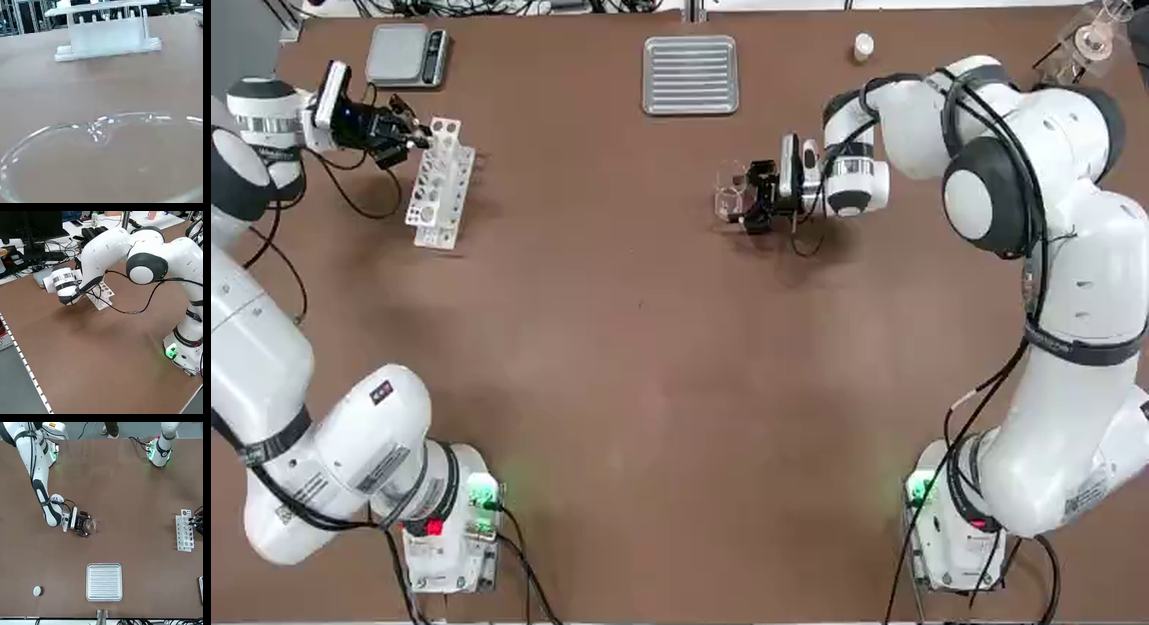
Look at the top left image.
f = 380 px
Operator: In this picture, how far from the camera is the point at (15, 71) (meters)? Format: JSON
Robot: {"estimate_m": 0.791}
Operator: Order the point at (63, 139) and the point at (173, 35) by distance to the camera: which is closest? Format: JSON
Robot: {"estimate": "point at (63, 139)"}
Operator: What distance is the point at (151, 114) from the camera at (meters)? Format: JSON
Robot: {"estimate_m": 0.439}
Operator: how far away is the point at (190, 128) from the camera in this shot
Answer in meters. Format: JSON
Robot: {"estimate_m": 0.375}
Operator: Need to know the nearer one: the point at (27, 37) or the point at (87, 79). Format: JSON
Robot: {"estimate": "point at (87, 79)"}
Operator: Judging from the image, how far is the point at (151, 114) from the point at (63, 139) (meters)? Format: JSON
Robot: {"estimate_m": 0.240}
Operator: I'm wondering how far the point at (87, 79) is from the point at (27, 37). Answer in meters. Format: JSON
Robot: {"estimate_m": 0.699}
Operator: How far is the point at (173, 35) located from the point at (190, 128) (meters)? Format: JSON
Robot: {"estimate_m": 0.615}
